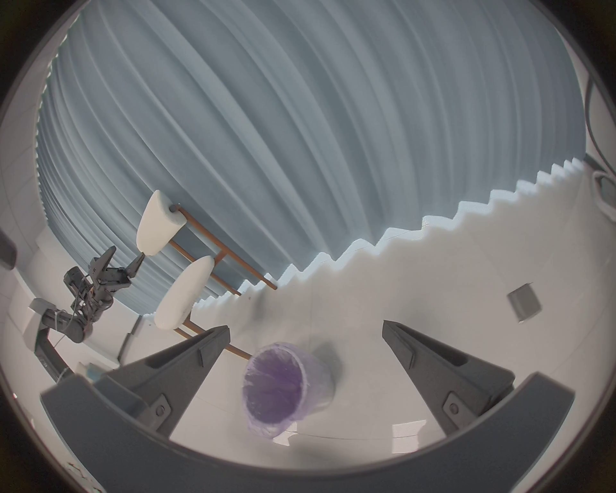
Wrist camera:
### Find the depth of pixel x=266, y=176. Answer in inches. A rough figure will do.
approximately 25 in

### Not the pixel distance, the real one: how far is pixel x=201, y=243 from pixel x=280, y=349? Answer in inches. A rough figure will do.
approximately 30 in

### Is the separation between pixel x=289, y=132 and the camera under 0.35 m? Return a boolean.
false

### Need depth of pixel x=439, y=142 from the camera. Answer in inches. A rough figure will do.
approximately 18 in

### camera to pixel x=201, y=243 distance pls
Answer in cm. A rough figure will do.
approximately 87 cm

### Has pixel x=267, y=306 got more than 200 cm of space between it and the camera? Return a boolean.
false

